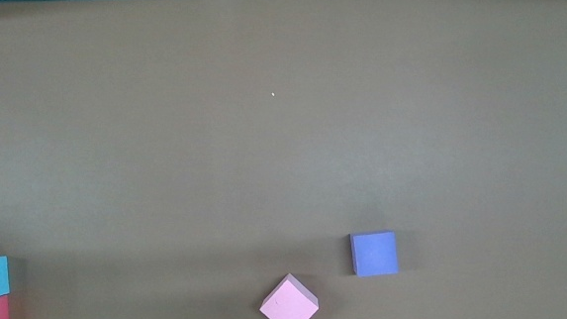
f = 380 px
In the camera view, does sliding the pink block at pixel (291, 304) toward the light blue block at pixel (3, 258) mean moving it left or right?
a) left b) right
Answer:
a
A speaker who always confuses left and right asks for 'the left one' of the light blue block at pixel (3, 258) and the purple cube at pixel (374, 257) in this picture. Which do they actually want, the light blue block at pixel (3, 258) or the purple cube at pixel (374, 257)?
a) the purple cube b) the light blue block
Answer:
a
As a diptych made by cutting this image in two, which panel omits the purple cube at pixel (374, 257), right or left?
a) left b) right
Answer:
a
